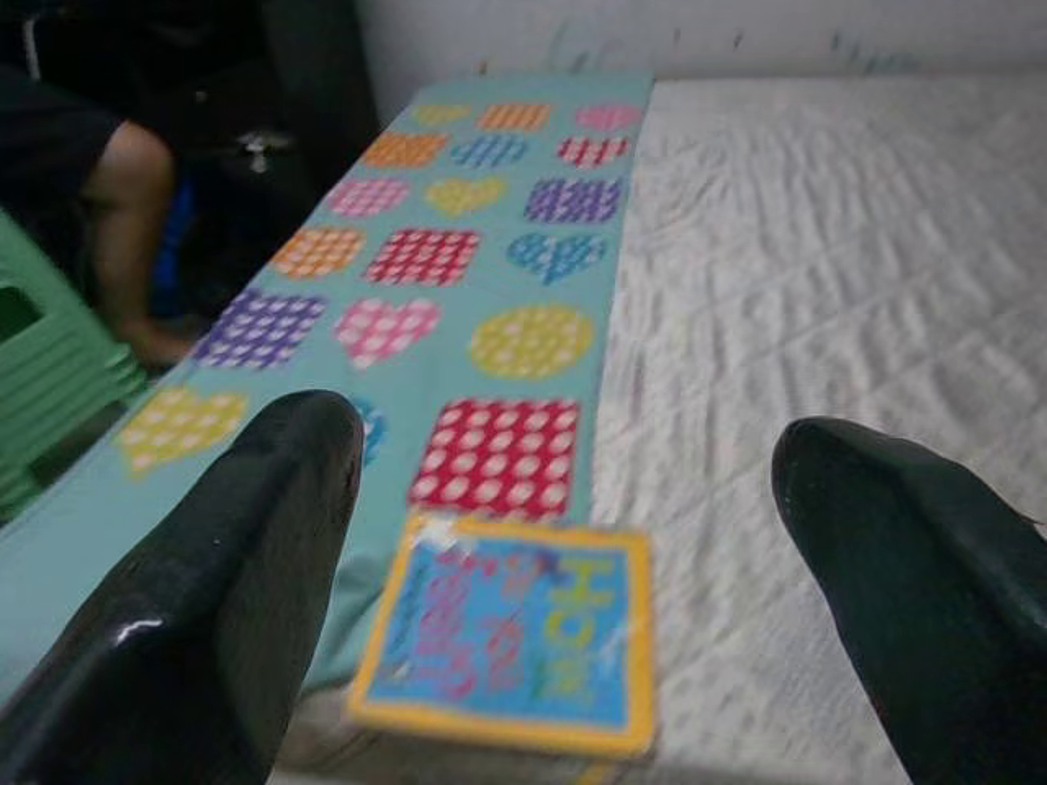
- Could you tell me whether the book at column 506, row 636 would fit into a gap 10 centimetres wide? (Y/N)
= N
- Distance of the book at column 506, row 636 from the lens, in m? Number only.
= 0.456
